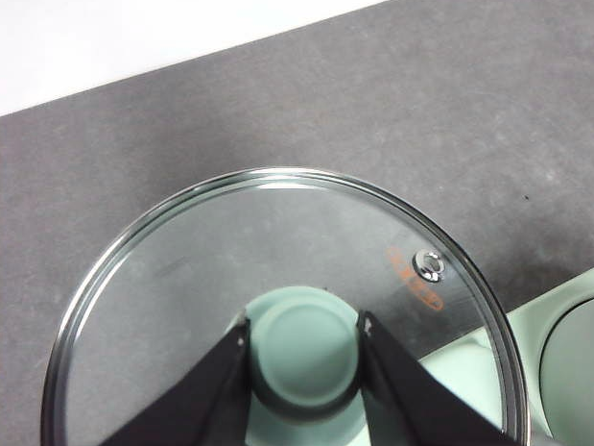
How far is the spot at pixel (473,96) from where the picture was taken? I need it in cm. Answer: 47.7 centimetres.
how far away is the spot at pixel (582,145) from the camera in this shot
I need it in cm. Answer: 45.6 centimetres.
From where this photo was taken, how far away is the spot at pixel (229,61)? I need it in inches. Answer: 18.9 inches.
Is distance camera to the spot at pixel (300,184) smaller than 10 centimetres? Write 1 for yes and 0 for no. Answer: 0
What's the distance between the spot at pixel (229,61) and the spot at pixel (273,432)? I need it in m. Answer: 0.443 metres.
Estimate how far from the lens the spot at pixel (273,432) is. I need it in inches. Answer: 4.2 inches.
